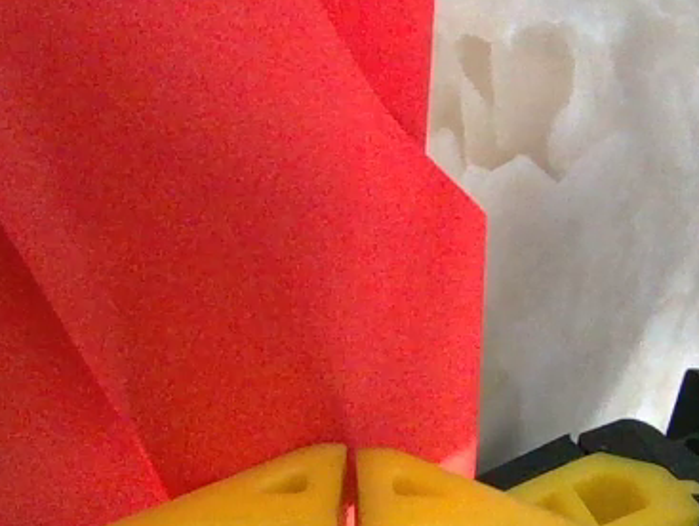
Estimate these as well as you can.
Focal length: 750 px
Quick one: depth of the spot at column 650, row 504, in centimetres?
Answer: Its depth is about 12.9 cm.
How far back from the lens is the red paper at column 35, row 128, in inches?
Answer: Estimated at 2.4 in.
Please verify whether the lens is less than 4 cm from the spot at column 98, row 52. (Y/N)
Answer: N
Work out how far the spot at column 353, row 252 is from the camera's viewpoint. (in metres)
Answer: 0.085 m or so.
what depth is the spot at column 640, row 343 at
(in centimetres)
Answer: 20.5 cm or so.
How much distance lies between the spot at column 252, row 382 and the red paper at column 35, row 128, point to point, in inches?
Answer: The distance is about 1.4 in.
